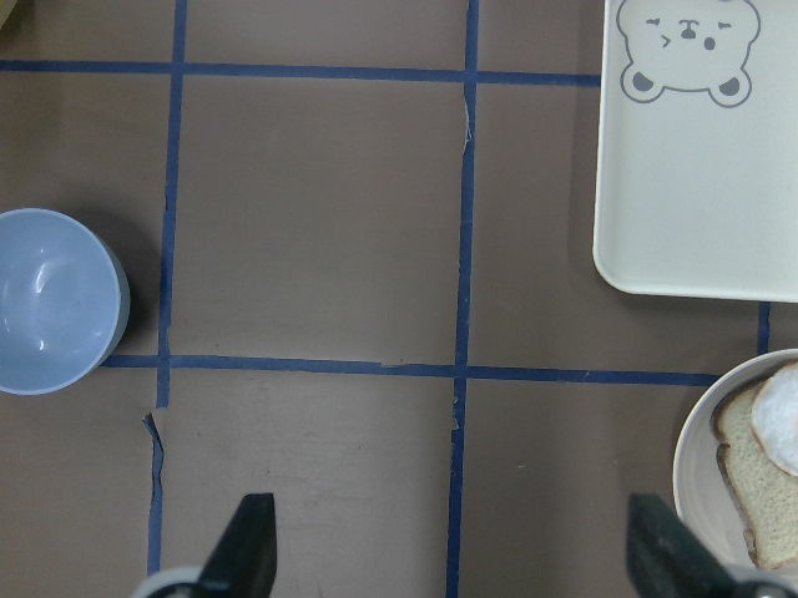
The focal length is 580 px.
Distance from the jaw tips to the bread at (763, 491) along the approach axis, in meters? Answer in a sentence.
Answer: The approach depth from the fingertips to the bread at (763, 491) is about 0.271 meters.
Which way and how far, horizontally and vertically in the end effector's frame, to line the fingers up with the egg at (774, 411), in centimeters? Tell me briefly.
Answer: Move the gripper 27.1 centimeters right and 5.6 centimeters down.
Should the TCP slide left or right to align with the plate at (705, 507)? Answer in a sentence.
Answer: With the gripper as reference, the plate at (705, 507) sits to the right.
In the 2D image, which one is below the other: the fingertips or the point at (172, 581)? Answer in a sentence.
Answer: The point at (172, 581) appears below the fingertips in the 2D image.
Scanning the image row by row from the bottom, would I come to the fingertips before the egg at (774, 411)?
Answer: Yes.
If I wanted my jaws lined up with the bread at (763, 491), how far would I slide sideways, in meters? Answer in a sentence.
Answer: The lateral offset of the bread at (763, 491) from the gripper fingertips is 0.266 meters right.
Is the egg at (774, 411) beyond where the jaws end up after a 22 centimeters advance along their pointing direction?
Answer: yes
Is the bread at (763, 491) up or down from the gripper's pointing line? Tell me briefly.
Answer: Move down.
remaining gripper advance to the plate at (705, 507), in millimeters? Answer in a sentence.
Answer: Looking down the gripper's axis, the fingertips are behind the plate at (705, 507) by 280 millimeters.
